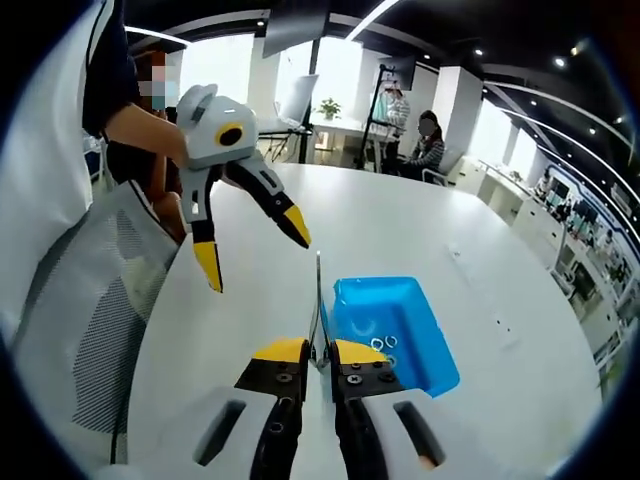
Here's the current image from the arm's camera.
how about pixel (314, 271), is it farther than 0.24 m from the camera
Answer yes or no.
yes
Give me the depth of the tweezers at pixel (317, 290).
I'd estimate 0.308 m.
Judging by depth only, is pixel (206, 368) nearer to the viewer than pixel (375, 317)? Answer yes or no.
yes
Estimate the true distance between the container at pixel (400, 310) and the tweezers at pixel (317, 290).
Best guess: 0.129 m.
